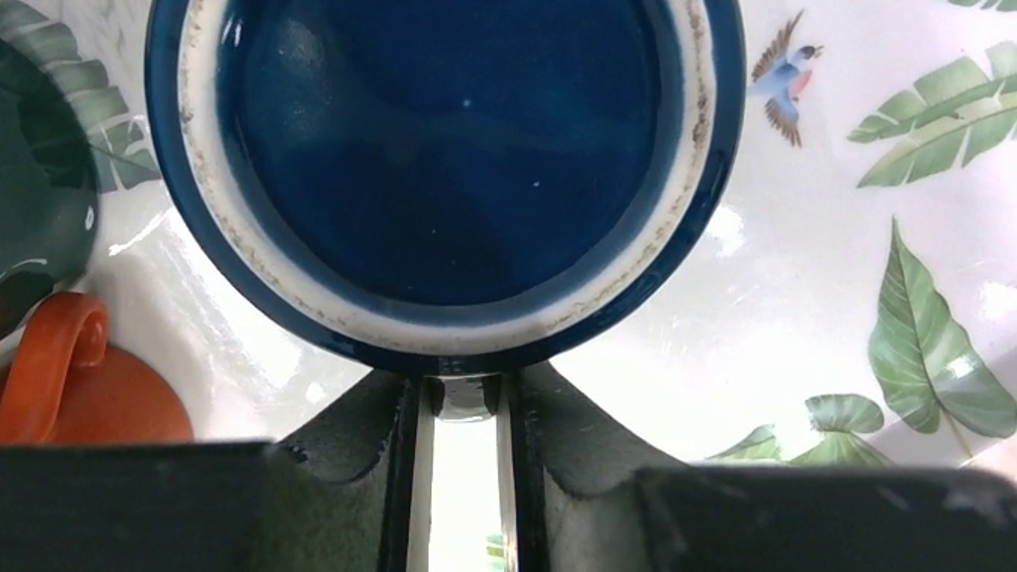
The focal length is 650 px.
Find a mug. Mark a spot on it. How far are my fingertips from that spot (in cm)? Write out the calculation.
Where the fingertips would meet: pixel (466, 332), depth ≈ 14.9 cm
Mug: pixel (444, 58), depth ≈ 8.6 cm
Ahead = object depth - fingertip depth = 8.6 - 14.9 = -6.3 cm
Right of the fingertips ≈ -0.3 cm
Down from the fingertips ≈ -4.4 cm
Straight-line distance = sqrt(ahead^2 + right^2 + down^2) = sqrt((-6.3)^2 + (-0.3)^2 + (-4.4)^2) = 7.7 cm
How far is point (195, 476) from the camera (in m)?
0.035
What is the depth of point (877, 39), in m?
0.168
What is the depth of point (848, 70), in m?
0.170
